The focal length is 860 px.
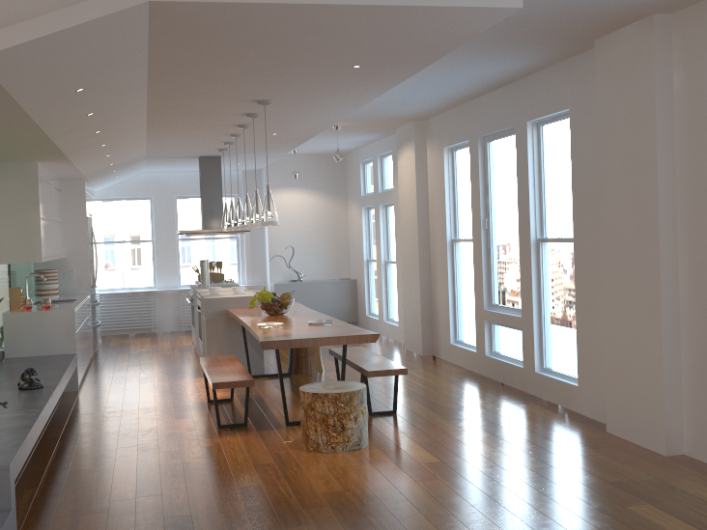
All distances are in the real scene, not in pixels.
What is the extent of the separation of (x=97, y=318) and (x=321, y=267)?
357 cm

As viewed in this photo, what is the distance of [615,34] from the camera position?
5648 mm

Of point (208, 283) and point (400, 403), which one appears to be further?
point (208, 283)

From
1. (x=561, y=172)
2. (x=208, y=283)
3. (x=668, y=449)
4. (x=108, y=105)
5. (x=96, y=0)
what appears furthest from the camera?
(x=208, y=283)

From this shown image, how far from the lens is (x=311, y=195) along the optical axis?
1353 cm

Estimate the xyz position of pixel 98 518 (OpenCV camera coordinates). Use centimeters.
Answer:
(-134, 134, 448)

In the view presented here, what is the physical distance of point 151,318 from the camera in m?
13.4

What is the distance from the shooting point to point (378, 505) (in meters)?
4.56

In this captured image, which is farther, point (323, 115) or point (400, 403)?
point (323, 115)

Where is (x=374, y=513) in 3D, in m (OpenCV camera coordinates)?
(0.11, 1.28, 4.44)

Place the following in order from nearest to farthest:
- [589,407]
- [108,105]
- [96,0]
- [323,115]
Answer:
[96,0] → [108,105] → [589,407] → [323,115]

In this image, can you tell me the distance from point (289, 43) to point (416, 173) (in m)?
5.18

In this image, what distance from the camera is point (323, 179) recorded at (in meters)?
13.6

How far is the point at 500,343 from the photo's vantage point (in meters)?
8.22

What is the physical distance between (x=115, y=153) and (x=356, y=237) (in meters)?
4.86

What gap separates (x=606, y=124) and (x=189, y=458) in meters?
3.58

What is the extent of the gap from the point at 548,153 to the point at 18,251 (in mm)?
5050

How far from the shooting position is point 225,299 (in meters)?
8.95

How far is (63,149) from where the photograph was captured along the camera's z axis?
24.0 feet

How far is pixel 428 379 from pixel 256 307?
1999 millimetres

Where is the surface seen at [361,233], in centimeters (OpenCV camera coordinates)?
(12, -48, 1290)

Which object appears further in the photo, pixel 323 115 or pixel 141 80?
pixel 323 115

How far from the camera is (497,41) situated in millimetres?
5826
